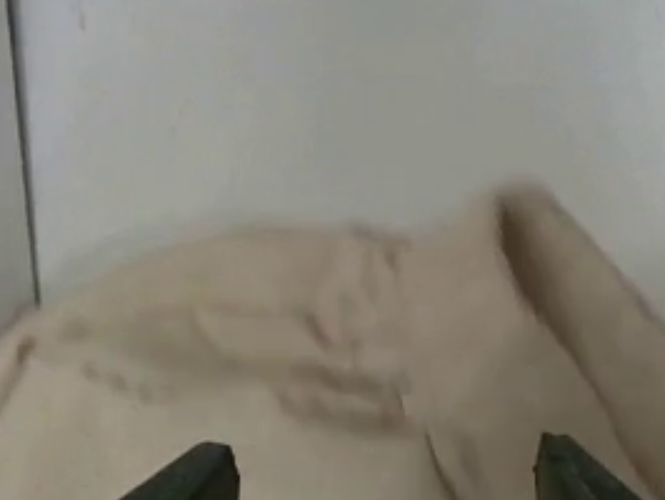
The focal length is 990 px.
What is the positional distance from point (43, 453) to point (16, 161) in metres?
0.105

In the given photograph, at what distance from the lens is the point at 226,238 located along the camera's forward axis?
0.290m

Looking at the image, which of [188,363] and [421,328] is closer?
[421,328]

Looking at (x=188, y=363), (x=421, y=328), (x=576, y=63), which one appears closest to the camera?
(x=576, y=63)

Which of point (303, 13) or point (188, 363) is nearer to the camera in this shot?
point (303, 13)

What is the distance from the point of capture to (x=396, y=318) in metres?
0.259

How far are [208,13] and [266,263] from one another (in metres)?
0.070

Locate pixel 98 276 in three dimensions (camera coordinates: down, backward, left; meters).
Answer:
(0.009, -0.324, 0.074)

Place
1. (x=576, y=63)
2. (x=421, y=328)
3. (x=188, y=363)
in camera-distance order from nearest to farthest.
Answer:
(x=576, y=63) → (x=421, y=328) → (x=188, y=363)

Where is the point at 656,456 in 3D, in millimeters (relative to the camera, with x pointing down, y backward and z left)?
(48, -221, -75)

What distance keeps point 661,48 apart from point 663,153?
22 millimetres

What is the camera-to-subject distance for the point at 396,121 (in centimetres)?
25.1

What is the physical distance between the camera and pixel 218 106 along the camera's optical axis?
0.283m

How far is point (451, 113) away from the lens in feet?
0.793

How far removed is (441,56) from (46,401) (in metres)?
0.192

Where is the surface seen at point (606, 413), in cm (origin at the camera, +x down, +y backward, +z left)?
(3.9, -22.7, -6.5)

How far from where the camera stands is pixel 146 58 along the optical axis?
11.60 inches

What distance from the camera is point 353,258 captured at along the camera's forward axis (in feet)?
0.866

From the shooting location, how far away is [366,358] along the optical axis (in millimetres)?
266

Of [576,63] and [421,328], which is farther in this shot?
[421,328]

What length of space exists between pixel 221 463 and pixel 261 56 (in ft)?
0.520

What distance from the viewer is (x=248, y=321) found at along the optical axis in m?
0.289

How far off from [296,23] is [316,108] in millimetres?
22
